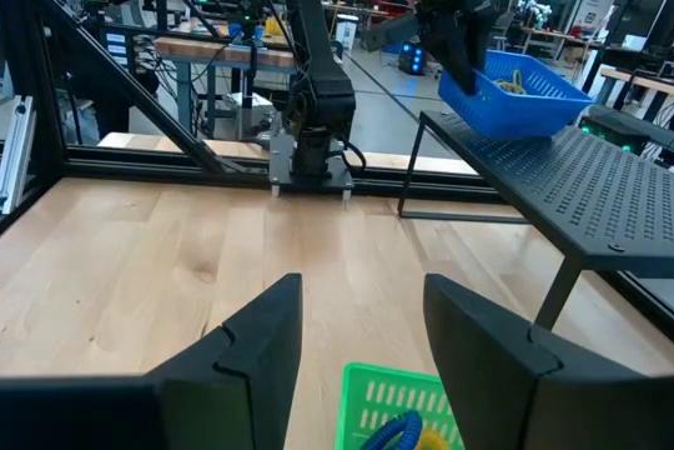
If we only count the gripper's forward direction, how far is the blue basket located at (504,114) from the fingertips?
13.4 in
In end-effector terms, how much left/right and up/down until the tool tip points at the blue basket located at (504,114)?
6.8 in right; 0.5 in up
